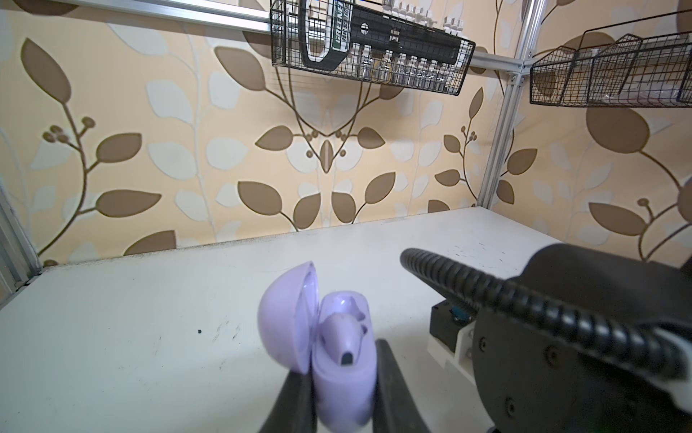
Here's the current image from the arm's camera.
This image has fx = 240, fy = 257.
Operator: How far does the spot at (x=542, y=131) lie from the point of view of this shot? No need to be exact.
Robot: 71 centimetres
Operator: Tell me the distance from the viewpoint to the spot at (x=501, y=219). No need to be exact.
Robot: 74 centimetres
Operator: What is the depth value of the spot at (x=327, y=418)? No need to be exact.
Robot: 7 centimetres
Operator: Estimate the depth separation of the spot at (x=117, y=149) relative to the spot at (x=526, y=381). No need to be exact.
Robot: 37 centimetres
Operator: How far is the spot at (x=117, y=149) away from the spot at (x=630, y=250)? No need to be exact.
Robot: 112 centimetres
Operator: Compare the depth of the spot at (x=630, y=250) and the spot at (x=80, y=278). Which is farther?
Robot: the spot at (x=630, y=250)
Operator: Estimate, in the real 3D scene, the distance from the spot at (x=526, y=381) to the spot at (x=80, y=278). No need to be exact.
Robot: 63 centimetres
